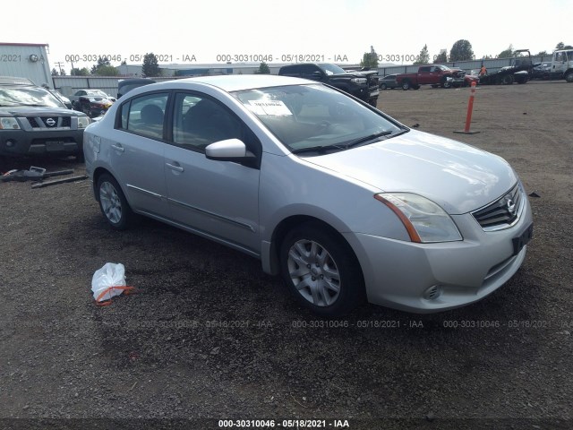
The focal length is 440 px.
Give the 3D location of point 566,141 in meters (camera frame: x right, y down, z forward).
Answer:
(5.79, -1.53, 9.15)

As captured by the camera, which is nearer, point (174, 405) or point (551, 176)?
point (174, 405)

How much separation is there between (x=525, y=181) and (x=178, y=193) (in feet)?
16.0

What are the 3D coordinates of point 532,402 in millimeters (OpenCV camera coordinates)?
(1286, 981, 2312)

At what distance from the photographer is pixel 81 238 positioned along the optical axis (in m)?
4.85

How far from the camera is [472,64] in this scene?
45.6 m

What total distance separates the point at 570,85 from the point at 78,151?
92.8 feet

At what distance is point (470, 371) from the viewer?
8.41 ft

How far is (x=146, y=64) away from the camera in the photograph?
253ft

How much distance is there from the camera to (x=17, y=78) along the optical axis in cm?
1011

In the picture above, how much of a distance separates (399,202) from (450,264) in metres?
0.46

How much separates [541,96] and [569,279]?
68.7 ft

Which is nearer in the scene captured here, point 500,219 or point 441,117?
point 500,219

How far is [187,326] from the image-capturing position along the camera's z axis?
123 inches

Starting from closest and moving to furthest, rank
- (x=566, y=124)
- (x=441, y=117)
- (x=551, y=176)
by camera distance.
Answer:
(x=551, y=176) → (x=566, y=124) → (x=441, y=117)

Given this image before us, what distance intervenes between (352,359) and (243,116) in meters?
1.94

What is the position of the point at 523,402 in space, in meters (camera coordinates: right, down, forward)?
(1.24, 0.98, 2.32)

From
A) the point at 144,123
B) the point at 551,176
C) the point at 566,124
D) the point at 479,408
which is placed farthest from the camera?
the point at 566,124

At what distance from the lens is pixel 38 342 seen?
3.02 meters

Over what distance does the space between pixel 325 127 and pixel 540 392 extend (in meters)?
2.37

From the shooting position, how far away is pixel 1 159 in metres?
9.25

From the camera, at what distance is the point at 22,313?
339cm

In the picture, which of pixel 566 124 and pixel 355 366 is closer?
pixel 355 366
